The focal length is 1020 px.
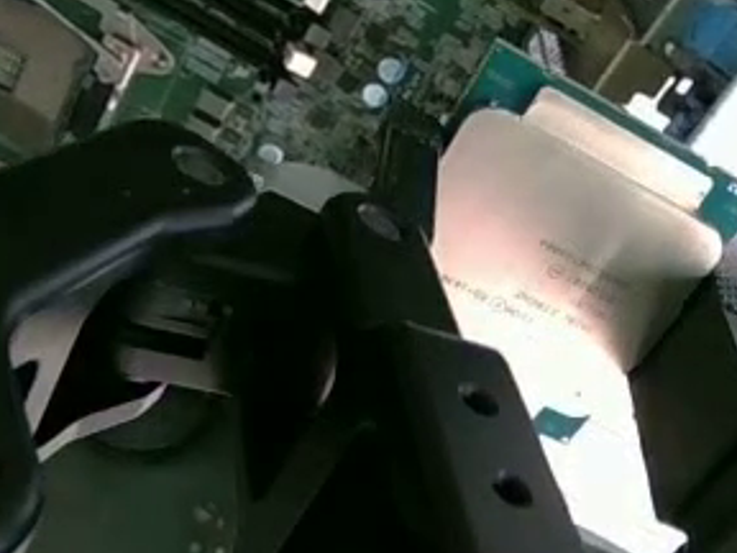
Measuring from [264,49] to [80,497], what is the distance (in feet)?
0.520

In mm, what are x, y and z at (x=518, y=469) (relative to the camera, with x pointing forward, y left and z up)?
(81, -12, -16)

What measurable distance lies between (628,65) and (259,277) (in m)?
0.132

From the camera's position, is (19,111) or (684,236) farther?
(19,111)

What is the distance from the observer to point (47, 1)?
0.327 m

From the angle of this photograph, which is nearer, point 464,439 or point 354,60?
point 464,439

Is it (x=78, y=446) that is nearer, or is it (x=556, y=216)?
(x=556, y=216)

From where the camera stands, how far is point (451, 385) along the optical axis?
0.289 feet

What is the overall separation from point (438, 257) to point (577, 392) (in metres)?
0.032

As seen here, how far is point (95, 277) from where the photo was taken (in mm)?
93

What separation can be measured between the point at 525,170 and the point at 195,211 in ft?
0.172

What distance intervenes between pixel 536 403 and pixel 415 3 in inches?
7.58

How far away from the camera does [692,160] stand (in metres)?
0.142

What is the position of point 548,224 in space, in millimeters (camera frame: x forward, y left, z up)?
(142, -26, 7)

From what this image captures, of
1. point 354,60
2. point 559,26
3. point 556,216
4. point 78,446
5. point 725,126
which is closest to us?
point 556,216

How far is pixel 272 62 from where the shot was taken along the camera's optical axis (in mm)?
329

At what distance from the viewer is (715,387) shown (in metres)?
0.132

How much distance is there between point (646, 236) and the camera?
0.467ft

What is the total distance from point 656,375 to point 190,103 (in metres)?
0.228

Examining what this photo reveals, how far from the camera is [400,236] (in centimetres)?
11.4

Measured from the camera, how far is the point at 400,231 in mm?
114

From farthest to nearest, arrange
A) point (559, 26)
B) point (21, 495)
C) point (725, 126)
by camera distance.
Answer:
point (559, 26) > point (725, 126) > point (21, 495)

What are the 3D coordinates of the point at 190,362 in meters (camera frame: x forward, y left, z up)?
(0.109, 0.019, -0.009)
